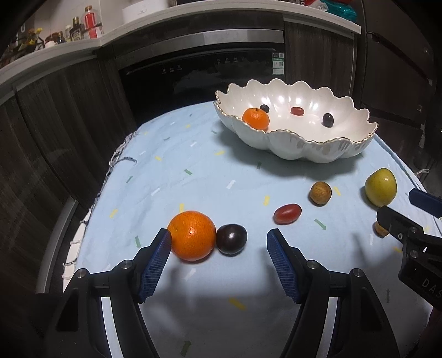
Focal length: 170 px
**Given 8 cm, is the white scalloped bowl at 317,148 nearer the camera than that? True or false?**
false

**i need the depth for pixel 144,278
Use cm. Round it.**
about 7 cm

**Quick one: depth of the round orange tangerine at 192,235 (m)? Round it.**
about 0.13 m

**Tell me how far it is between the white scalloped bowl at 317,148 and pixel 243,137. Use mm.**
about 91 mm

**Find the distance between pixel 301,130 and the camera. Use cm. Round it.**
about 27 cm

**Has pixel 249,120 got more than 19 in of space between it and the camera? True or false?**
false

